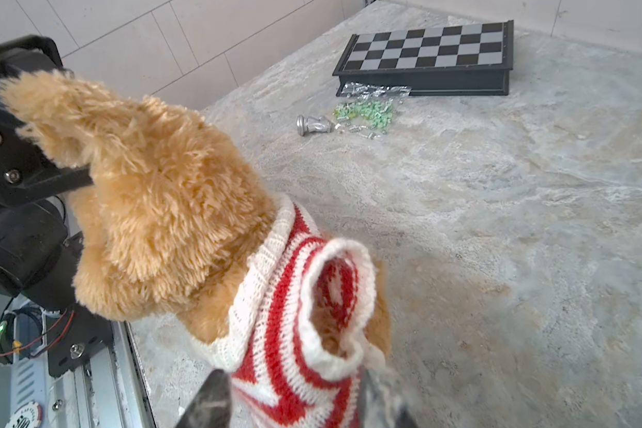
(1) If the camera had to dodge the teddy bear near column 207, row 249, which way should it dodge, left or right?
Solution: right
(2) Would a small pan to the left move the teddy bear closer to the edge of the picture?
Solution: no
